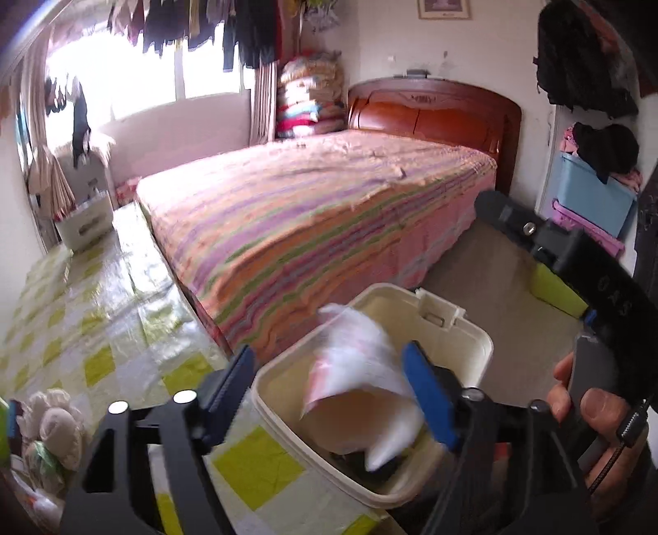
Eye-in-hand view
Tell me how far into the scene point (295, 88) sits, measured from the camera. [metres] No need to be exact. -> roughly 2.14 metres
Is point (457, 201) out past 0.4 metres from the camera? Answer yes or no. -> yes
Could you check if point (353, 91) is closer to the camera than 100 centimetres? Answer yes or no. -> no
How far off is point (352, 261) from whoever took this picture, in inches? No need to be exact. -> roughly 22 inches
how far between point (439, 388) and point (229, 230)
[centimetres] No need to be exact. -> roughly 46 centimetres
